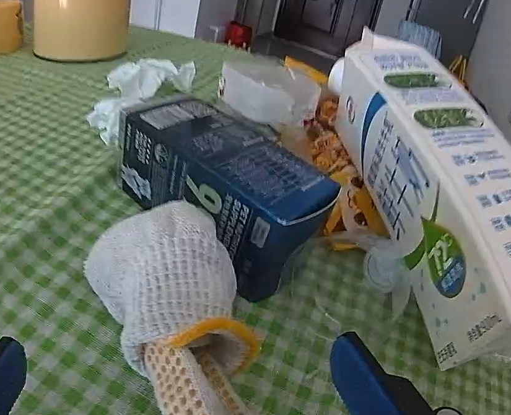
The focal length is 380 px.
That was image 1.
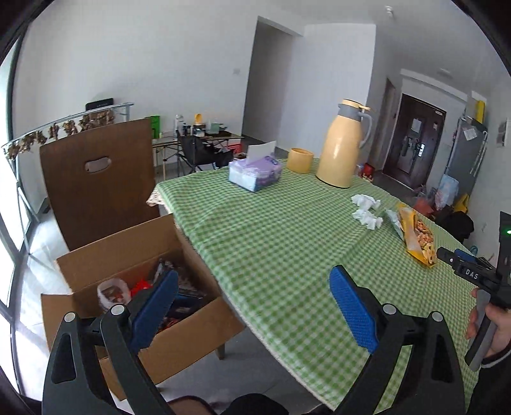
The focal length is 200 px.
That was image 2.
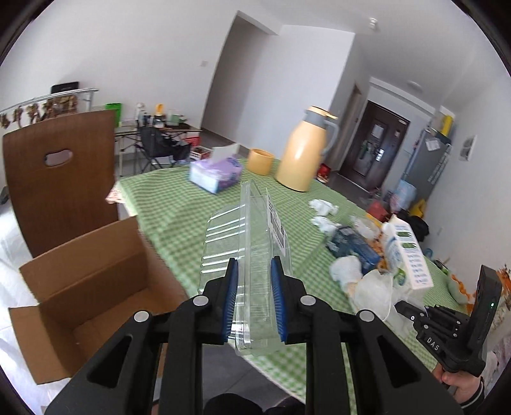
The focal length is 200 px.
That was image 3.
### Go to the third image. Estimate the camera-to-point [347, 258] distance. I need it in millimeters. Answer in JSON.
{"answer_mm": 360}

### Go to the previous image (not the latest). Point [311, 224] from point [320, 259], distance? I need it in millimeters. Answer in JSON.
{"answer_mm": 108}

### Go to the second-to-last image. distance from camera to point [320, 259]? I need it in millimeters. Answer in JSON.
{"answer_mm": 336}

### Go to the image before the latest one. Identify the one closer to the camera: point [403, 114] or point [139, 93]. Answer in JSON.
{"answer": "point [139, 93]"}

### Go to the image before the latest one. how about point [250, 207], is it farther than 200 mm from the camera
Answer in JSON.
{"answer": true}

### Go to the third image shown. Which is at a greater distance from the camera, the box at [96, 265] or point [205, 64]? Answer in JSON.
{"answer": "point [205, 64]"}

